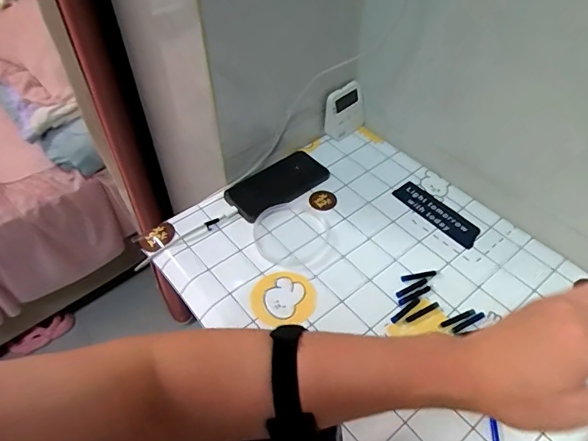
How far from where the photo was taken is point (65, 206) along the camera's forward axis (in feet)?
3.503

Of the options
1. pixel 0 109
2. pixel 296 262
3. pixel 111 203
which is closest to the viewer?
pixel 296 262

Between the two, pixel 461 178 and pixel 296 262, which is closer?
pixel 296 262

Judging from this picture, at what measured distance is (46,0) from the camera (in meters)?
0.715

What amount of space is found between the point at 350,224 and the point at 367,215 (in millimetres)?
30

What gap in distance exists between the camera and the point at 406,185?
69.3 cm

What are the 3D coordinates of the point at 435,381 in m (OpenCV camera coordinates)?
(0.099, 0.111, 0.315)

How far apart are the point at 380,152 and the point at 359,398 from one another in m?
0.491

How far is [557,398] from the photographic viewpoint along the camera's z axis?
28.4 centimetres

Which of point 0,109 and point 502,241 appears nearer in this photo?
point 502,241

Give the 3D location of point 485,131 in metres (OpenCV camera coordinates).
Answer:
(0.277, -0.128, 0.650)

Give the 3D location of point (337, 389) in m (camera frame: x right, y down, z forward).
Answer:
(0.032, 0.123, 0.333)

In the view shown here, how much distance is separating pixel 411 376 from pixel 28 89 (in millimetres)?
1142

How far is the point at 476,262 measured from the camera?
0.598m

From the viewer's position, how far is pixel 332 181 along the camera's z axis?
70.3cm

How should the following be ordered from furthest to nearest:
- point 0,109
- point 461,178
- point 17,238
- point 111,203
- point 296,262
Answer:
1. point 0,109
2. point 111,203
3. point 17,238
4. point 461,178
5. point 296,262

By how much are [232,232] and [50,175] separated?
654mm

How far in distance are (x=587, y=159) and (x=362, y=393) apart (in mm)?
426

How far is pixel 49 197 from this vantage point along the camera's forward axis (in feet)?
3.415

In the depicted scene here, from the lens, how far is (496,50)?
0.579 meters

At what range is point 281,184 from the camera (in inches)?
27.71

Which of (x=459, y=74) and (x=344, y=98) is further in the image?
(x=344, y=98)

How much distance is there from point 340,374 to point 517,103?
454 mm
